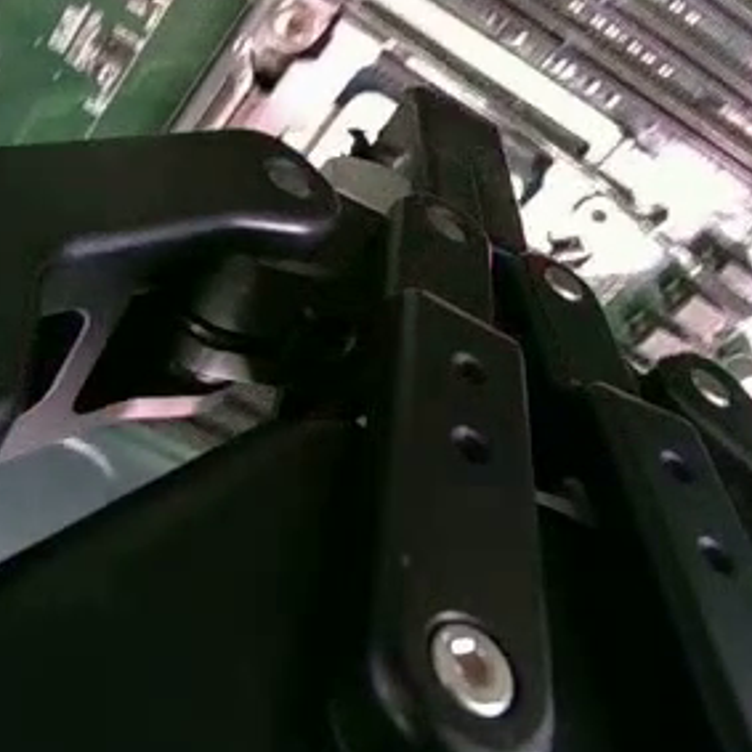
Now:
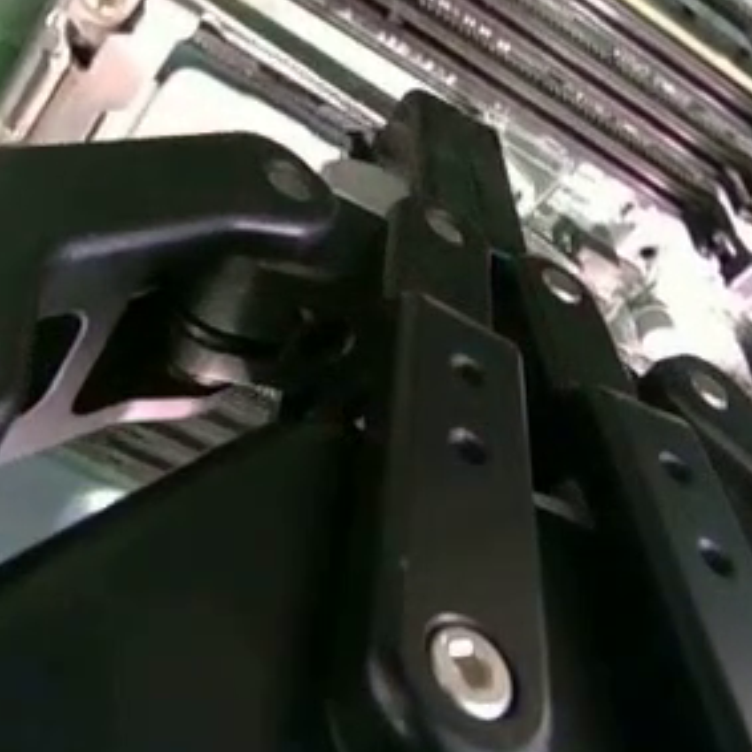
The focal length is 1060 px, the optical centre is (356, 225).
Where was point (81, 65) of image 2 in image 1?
[262, 89]
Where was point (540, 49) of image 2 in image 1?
[702, 74]
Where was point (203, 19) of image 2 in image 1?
[385, 47]
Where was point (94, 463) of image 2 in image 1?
hidden
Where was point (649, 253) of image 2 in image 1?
out of view
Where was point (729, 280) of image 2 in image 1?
out of view
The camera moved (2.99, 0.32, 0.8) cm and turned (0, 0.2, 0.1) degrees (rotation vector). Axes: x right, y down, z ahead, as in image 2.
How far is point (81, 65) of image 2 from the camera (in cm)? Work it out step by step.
Same point in image 1: (262, 89)
Lens distortion: small
With the camera's turn undone = (262, 89) rotated by (0, -0.2, -0.1) degrees = (258, 89)
Disparity in x = 258 - 81 = 177 px
Pixels from centre = 258 - 356 = -98 px
Depth = (focal length * move right - pixels from centre * move ahead) / disparity = (1060 * 2.99 - (-98) * 0.8) / 177 = (3169.4 - (-78.4)) / 177 = 3247.8 / 177 = 18.3 cm
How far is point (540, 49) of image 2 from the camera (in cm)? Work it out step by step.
Same point in image 1: (702, 74)
Lens distortion: small
With the camera's turn undone = (702, 74) rotated by (0, -0.2, -0.1) degrees = (698, 74)
Disparity in x = 698 - 540 = 158 px
Pixels from centre = 698 - 356 = 342 px
Depth = (focal length * move right - pixels from centre * move ahead) / disparity = (1060 * 2.99 - 342 * 0.8) / 158 = (3169.4 - 273.6) / 158 = 2895.8 / 158 = 18.3 cm
